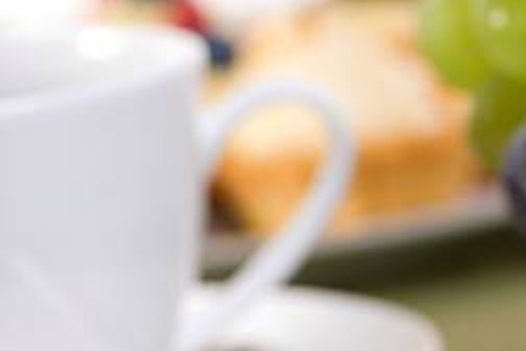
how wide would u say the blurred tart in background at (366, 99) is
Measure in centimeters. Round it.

5

